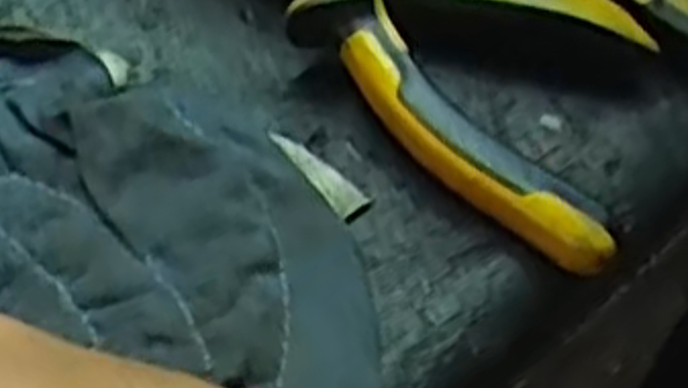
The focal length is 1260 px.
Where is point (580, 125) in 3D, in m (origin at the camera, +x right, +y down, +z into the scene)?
(0.063, -0.018, 0.335)

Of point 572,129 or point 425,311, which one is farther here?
point 572,129

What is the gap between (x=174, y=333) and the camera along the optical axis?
11.19 inches

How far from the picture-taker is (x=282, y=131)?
0.325 metres

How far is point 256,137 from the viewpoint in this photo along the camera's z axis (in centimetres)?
31.1

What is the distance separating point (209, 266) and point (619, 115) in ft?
0.392

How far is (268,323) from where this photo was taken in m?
0.290

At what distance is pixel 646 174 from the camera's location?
33.4 cm

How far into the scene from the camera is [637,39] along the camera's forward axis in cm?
33.1

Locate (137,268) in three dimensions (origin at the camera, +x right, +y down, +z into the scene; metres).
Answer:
(-0.049, 0.018, 0.296)

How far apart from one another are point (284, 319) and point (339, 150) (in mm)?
52

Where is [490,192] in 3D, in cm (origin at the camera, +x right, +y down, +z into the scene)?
(3.5, 0.0, 30.2)

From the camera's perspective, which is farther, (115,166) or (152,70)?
(152,70)

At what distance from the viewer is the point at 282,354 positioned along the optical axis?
0.947ft

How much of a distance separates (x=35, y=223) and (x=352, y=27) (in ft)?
0.300

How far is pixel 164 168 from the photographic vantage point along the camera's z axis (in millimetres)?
304

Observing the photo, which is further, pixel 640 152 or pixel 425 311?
pixel 640 152

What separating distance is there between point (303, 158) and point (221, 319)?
2.01 inches

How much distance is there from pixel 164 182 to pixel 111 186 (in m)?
0.013

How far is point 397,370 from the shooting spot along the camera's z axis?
0.958 feet

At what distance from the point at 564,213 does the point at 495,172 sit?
0.063ft
